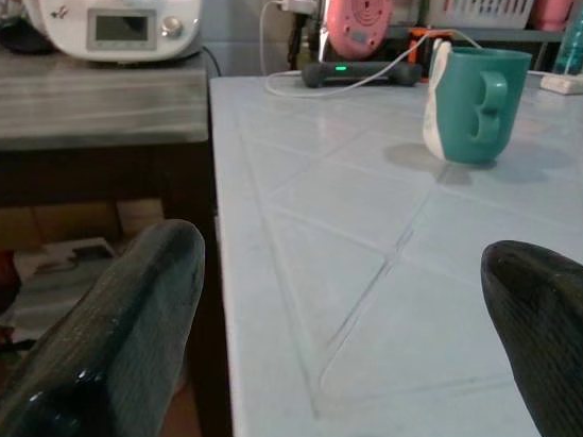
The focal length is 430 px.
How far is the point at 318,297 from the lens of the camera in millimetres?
218

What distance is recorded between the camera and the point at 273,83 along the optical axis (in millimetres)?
716

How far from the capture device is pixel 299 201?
31.7cm

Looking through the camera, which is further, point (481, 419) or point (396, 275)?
point (396, 275)

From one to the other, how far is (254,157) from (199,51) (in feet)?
2.033

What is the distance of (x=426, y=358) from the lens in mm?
180

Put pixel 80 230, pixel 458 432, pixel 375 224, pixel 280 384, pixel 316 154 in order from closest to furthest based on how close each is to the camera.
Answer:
pixel 458 432 → pixel 280 384 → pixel 375 224 → pixel 316 154 → pixel 80 230

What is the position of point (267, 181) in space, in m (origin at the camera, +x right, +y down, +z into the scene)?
(-0.019, -0.030, 0.350)

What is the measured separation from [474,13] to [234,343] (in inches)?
33.32

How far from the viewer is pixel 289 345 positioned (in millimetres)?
189

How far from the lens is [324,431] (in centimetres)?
15.1

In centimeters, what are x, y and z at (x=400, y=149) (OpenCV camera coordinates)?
(10.8, -6.8, 41.9)

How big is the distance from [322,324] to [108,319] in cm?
14.6

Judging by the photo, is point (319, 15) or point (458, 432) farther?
point (319, 15)

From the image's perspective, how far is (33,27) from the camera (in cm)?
88.5

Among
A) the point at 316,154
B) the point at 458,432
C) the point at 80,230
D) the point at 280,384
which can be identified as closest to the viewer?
the point at 458,432

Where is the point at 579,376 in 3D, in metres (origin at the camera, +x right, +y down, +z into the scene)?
(0.045, 0.025, 0.064)

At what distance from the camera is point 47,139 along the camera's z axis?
0.459 m

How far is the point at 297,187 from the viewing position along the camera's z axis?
33.9 cm

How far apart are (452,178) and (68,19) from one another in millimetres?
727

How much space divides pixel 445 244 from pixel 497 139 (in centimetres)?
14.0

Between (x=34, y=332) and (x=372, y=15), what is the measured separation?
0.891m

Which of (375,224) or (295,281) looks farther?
(375,224)
